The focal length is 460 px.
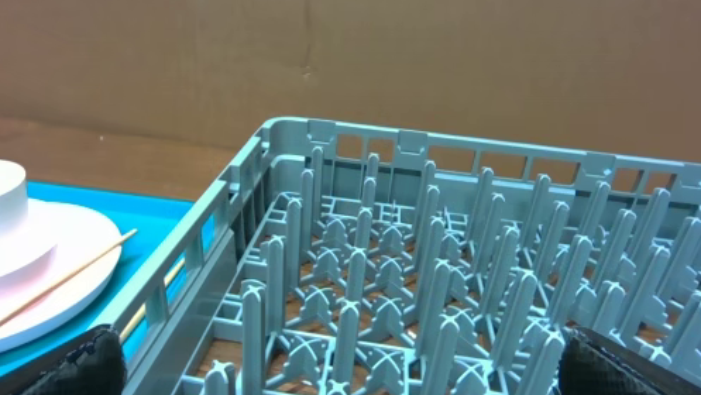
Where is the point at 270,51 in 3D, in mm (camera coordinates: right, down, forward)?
(-103, -187, 576)

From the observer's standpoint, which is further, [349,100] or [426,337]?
[349,100]

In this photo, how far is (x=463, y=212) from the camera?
480mm

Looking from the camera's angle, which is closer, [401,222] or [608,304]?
[608,304]

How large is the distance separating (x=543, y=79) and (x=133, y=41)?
0.529 meters

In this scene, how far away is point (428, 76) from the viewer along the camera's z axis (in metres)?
0.559

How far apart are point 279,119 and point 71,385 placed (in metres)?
0.406

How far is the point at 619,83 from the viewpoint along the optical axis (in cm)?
52.7

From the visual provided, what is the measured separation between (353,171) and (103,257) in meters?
0.250

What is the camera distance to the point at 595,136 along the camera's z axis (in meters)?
0.557

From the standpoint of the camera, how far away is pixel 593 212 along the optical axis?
44.3cm

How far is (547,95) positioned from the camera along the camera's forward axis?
545 millimetres

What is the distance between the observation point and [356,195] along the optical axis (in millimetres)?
496

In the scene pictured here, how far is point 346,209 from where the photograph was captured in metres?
0.483

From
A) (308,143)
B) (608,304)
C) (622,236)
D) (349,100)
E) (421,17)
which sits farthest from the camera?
(349,100)

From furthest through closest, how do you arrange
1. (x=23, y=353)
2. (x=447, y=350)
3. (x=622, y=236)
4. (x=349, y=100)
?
(x=349, y=100) > (x=622, y=236) > (x=23, y=353) > (x=447, y=350)

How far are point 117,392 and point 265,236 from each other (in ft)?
1.155

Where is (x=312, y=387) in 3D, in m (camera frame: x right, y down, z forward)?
(-0.025, 0.122, 0.298)

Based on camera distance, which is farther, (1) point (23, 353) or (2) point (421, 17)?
(2) point (421, 17)

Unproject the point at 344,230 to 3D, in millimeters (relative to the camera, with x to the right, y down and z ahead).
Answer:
(-6, 32, 452)

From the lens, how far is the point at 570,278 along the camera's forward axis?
34.5 centimetres

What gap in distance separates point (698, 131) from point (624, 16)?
16.7 centimetres

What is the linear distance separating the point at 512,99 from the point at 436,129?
9.7 centimetres
